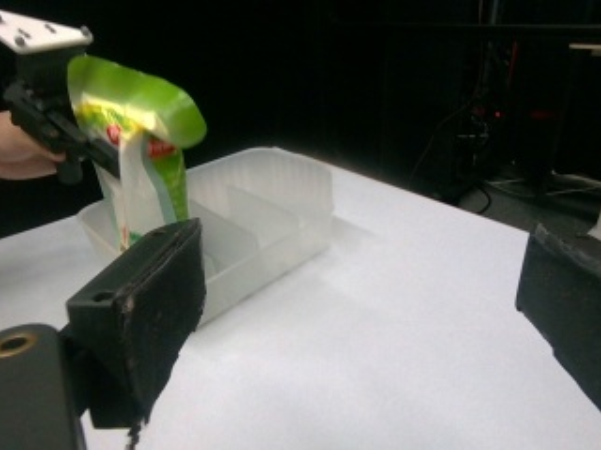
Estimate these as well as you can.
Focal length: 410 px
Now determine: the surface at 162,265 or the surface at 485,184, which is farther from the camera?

The surface at 485,184

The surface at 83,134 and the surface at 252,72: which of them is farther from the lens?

The surface at 252,72

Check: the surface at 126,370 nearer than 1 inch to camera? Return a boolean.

False

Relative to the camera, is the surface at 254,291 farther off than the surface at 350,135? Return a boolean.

False

